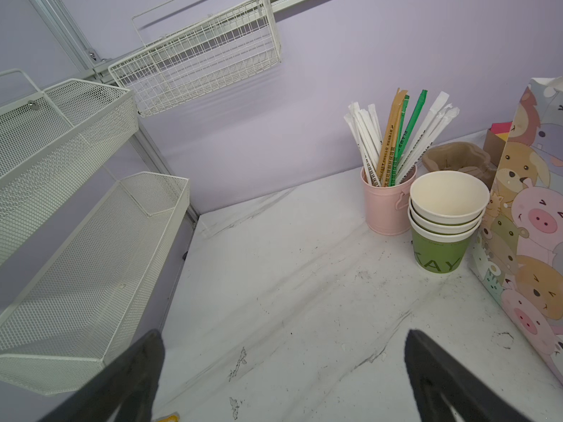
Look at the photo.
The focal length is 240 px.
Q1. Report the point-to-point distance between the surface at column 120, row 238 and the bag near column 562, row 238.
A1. ~623 mm.

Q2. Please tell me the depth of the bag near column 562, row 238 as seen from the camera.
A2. ~215 mm.

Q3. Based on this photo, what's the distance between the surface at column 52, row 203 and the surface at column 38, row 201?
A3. ~19 mm.

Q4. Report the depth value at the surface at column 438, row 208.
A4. ~353 mm.

